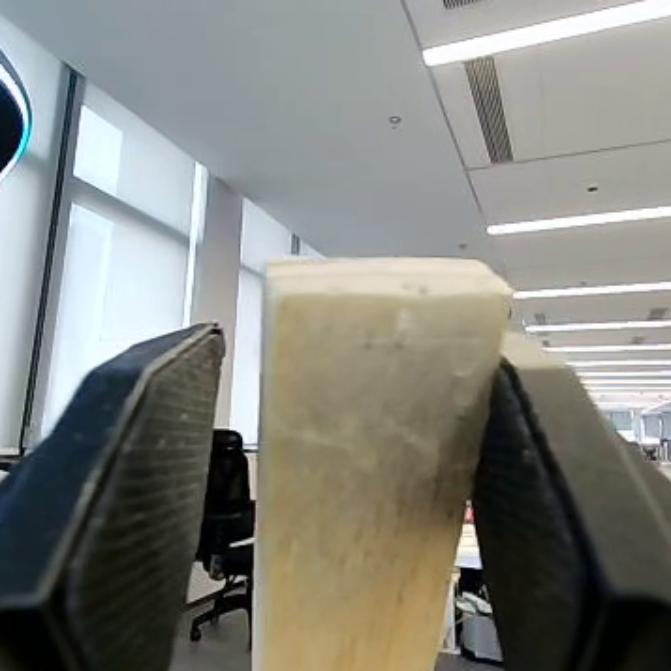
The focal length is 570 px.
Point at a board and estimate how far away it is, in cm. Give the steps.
Position in the image: (382, 348)
Edge pixels: (259, 492), (464, 500)
Span in the image = sqrt((464 - 259)^2 + (500 - 492)^2) = 205 px
Real span ≈ 3.0 cm
Distance from the camera = focal length * real span / span in the image = 570 * 3.0 / 205 = 8.3 cm
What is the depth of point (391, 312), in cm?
7.6
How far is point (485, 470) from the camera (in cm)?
7.9
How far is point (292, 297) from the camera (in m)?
0.076
